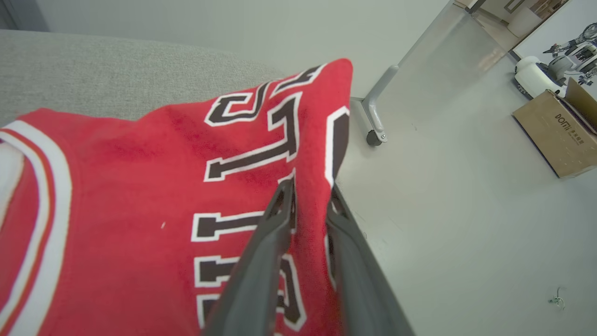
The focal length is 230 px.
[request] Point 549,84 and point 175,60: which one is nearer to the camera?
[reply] Point 175,60
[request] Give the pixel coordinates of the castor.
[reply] 373,138
